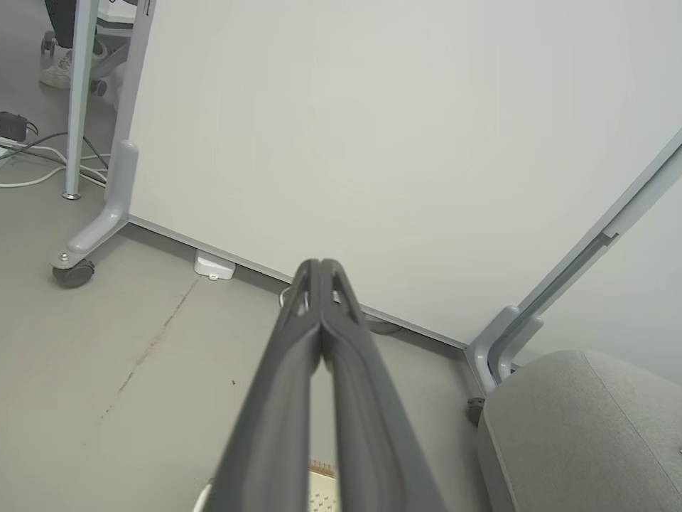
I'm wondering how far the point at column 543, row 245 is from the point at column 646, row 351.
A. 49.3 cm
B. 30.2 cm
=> A
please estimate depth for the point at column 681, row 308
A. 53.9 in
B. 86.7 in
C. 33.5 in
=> C
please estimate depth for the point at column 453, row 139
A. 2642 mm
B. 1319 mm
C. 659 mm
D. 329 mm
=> C
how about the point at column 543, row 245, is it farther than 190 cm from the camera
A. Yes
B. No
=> B
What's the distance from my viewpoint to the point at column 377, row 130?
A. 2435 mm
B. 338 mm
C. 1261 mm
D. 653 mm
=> D
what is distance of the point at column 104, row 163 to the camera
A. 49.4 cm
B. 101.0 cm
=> B
